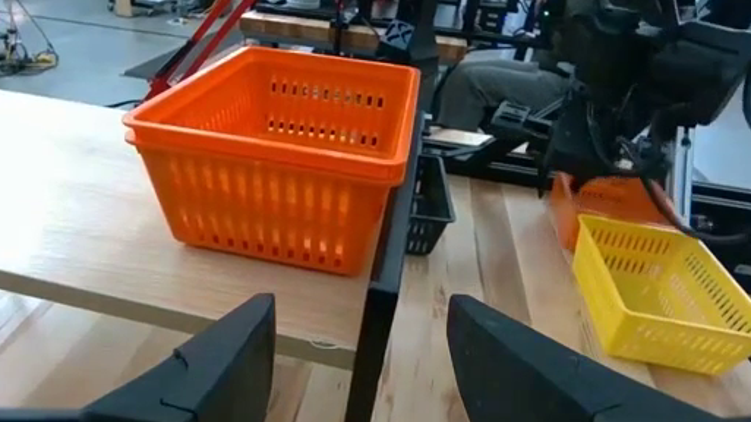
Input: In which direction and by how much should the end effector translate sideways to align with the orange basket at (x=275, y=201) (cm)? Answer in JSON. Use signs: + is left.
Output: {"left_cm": 3}
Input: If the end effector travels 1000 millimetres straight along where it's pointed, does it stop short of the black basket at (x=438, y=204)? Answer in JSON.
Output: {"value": false}
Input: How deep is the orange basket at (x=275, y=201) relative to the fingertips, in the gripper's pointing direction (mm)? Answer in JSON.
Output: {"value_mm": 97}
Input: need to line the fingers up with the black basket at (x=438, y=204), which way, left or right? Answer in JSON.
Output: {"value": "right"}
